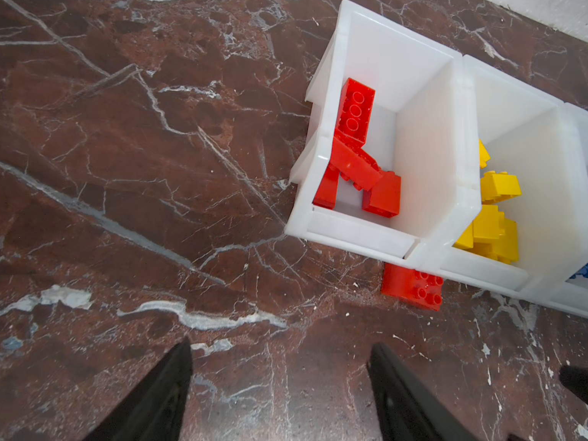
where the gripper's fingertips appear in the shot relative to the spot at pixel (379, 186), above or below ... below
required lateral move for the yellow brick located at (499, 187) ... right
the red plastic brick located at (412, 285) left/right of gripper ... right
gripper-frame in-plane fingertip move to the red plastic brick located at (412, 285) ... right 4.7 inches, down 2.8 inches
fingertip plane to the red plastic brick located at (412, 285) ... 4.5 inches
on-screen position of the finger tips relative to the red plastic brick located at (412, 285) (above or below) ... below
